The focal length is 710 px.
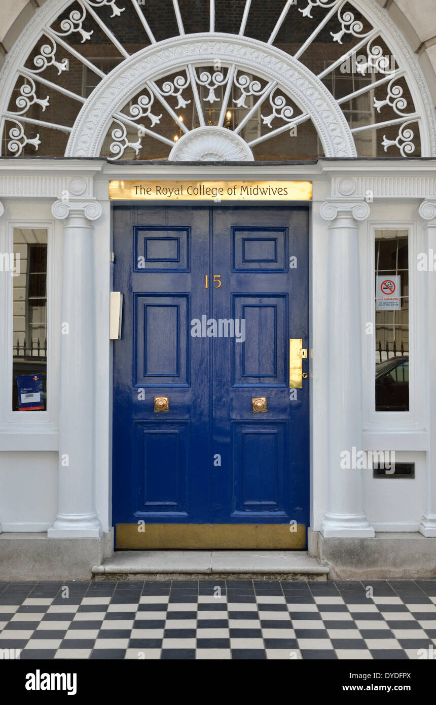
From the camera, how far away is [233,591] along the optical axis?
5902 mm

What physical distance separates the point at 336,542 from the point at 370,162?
3364 mm

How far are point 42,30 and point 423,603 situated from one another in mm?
5950

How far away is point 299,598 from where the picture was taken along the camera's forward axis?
5.75m

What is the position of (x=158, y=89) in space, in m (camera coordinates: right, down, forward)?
(-0.54, -2.39, 6.44)

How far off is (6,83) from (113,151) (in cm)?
114

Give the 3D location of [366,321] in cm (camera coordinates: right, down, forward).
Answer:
(136, -28, 650)

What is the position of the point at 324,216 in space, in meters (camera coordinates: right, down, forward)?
(0.95, -1.21, 6.33)

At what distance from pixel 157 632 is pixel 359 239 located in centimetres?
377

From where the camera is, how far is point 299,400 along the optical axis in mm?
6656

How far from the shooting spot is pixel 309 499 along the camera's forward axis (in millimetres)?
6637

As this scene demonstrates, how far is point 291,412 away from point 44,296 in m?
2.53

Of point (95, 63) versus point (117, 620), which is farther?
point (95, 63)

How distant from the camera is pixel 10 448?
6410mm

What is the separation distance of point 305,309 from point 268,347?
50cm

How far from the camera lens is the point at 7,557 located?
622 centimetres

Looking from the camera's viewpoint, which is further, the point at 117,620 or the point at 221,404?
the point at 221,404

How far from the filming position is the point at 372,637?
5012 mm

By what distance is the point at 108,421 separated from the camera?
644cm

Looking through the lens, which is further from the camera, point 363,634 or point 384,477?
point 384,477
